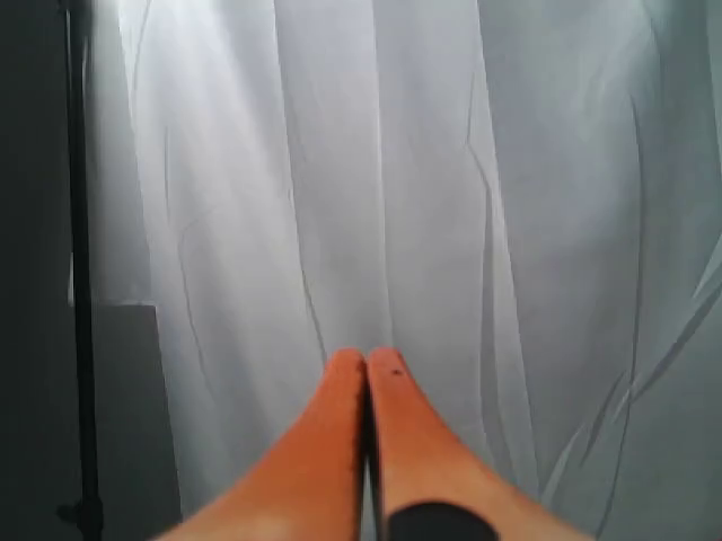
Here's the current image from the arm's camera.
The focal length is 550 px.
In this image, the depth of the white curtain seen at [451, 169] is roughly 65.6 cm.
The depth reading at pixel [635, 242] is 66.3 cm.
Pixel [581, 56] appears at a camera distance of 64.9 cm.
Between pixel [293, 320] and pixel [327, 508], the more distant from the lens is pixel [293, 320].
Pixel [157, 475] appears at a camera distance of 70.4 cm.
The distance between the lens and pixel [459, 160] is 65.5 cm.
